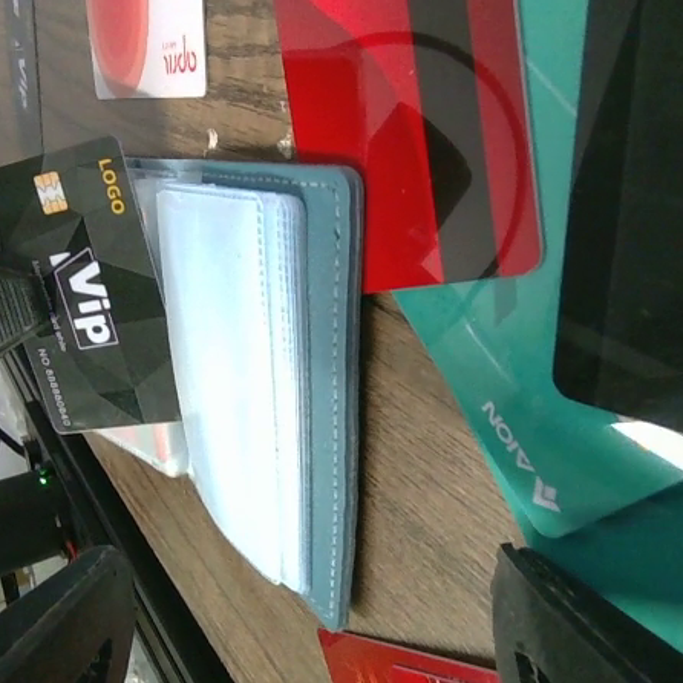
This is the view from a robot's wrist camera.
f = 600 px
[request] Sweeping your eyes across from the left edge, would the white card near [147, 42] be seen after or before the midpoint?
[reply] before
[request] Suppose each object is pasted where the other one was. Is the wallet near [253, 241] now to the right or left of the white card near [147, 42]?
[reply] left
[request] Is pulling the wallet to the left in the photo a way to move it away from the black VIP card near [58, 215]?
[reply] no
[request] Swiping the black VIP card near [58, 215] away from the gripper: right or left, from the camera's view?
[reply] left
